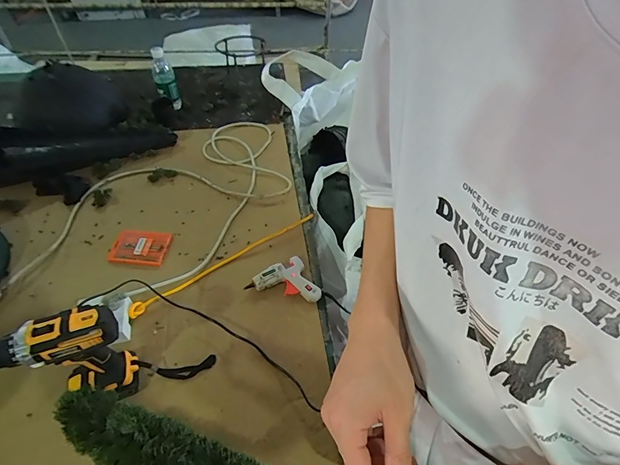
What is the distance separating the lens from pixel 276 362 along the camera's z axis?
0.702 m

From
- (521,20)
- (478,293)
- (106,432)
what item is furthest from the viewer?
(106,432)

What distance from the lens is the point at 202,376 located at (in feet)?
2.229

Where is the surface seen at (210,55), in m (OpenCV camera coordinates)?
(-0.437, -0.775, 1.614)

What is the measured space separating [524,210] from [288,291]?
0.591 metres

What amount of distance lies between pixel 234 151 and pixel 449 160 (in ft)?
3.069

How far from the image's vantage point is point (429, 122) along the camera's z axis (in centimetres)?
27.2

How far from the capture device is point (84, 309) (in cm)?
54.0

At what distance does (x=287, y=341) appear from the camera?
0.721 meters

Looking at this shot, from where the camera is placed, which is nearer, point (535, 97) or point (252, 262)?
point (535, 97)

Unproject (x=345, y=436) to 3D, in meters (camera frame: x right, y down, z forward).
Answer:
(0.028, 0.164, 0.296)

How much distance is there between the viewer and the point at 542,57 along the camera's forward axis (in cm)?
19.0

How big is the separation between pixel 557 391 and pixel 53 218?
43.00 inches

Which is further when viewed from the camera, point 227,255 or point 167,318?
point 227,255

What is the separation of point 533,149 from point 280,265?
25.29 inches

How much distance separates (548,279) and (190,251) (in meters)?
0.772

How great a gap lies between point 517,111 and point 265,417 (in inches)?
24.03

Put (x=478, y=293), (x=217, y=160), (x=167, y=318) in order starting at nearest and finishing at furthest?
1. (x=478, y=293)
2. (x=167, y=318)
3. (x=217, y=160)

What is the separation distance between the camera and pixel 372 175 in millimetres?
422

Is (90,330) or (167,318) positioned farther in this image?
(167,318)

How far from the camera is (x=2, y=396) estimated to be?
656 mm

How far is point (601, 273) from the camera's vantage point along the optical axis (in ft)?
0.709

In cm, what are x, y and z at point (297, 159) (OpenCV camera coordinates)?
(-3.6, -21.3, 108.2)
